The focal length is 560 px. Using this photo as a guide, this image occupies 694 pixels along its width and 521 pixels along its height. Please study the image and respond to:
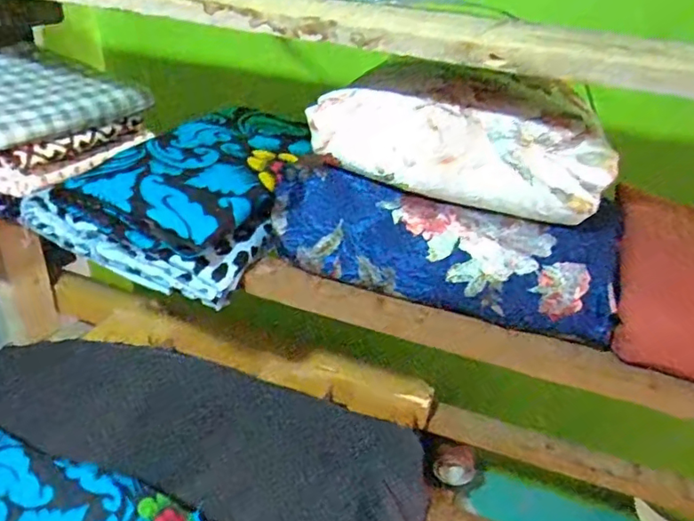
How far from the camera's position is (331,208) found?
471mm

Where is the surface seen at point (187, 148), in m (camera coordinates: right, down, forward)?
(-0.156, -0.109, 0.550)

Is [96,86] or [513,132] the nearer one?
[513,132]

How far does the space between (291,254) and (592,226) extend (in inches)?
9.63

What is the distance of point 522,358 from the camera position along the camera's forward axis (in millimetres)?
463

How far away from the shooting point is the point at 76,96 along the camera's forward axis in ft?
1.87

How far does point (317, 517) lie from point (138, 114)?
0.46 metres

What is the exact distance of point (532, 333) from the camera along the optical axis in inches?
17.67

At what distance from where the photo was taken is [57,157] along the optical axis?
536 mm

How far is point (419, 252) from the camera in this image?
45.5cm

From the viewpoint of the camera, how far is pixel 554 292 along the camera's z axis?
1.411 ft

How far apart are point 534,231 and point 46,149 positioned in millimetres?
442

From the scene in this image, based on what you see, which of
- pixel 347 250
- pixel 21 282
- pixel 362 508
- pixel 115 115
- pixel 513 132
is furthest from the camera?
pixel 21 282

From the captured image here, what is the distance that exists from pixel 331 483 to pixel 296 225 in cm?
25.3

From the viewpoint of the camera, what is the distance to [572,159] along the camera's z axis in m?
0.41

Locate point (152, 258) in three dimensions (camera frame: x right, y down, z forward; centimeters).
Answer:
(-16.3, -0.2, 47.5)

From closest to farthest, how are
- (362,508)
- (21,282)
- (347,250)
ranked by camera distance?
(347,250) → (362,508) → (21,282)

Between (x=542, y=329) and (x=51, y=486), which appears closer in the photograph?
(x=542, y=329)

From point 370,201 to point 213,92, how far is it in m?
0.49

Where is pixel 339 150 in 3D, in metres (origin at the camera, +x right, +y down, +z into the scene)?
(-0.006, -0.087, 0.449)

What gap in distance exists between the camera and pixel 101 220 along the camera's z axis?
477 mm

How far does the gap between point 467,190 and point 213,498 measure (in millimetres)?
368
